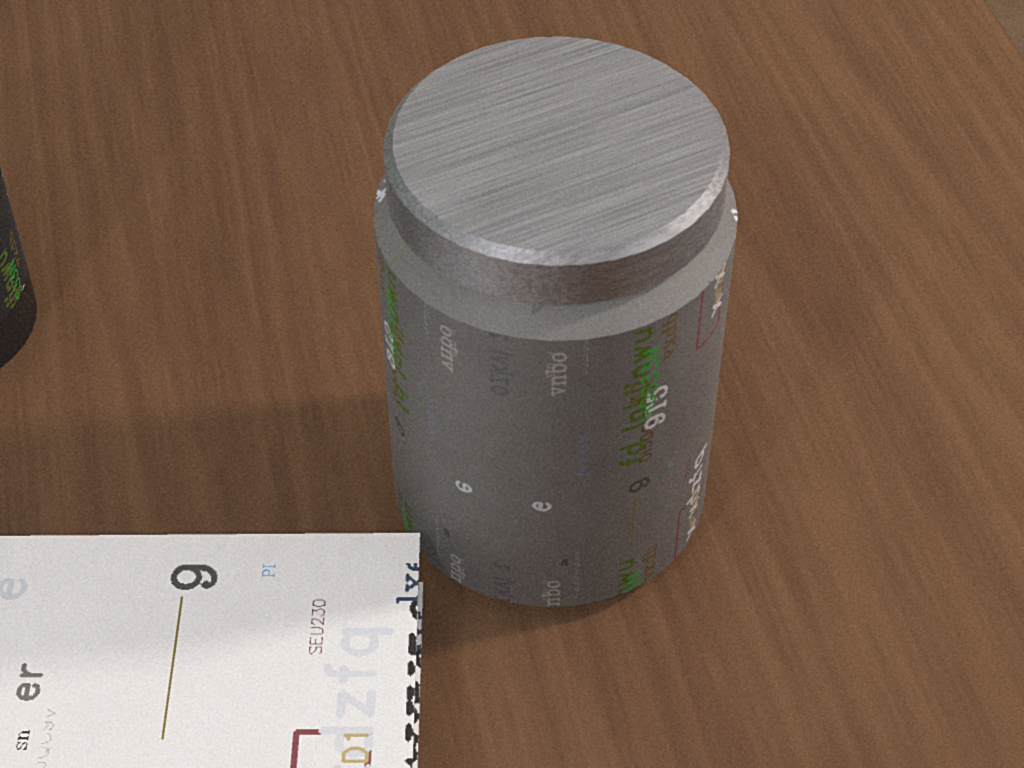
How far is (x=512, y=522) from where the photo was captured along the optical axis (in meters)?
0.42

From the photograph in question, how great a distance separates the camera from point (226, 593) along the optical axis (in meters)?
0.42

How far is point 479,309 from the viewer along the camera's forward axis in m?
0.37

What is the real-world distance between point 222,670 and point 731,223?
149 mm

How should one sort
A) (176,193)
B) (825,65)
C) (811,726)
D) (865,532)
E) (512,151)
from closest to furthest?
(512,151) → (811,726) → (865,532) → (176,193) → (825,65)

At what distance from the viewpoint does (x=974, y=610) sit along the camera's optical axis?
0.45 meters

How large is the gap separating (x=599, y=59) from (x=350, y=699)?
15.0cm

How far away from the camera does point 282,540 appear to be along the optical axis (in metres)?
0.43

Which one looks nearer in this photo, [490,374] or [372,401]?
[490,374]

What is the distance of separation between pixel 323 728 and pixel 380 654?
0.073 feet

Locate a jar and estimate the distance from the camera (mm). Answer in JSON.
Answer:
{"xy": [553, 314], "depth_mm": 371}

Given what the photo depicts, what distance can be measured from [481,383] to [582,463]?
0.104ft

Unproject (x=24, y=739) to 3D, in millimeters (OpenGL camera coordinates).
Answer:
(-105, -77, -399)

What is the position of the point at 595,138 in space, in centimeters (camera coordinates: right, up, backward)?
(1.7, 5.1, -38.2)

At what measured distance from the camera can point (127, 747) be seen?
0.40m

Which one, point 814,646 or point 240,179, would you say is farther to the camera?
point 240,179

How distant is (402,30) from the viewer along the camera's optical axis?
0.60 meters

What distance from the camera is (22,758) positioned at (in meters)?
0.40
